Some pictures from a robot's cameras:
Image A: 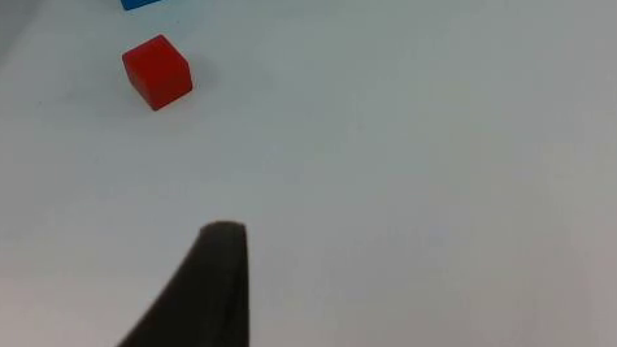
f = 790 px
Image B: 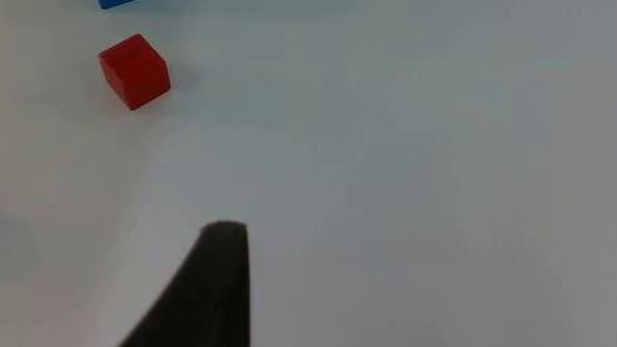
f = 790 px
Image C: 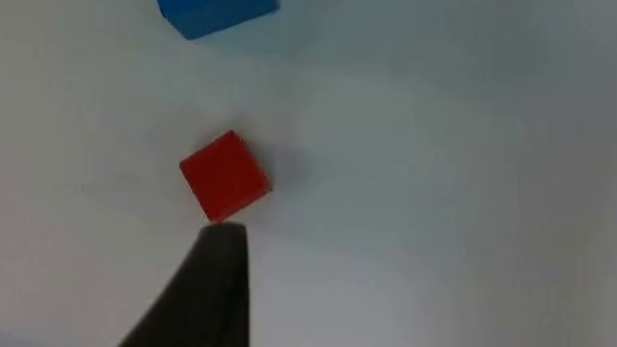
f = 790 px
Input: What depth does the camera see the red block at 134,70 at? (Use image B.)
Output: I'd say 46.0 cm.
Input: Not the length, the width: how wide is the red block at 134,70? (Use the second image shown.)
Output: I'd say 3.6 cm.
